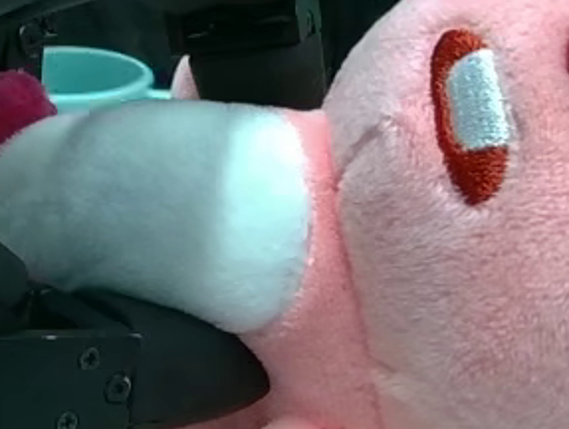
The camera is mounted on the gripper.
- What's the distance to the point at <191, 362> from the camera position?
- The depth is 4.2 inches.
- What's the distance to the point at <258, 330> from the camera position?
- The depth is 4.3 inches.
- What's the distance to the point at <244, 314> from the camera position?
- The depth is 4.2 inches.
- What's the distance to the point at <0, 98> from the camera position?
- The depth is 4.4 inches.
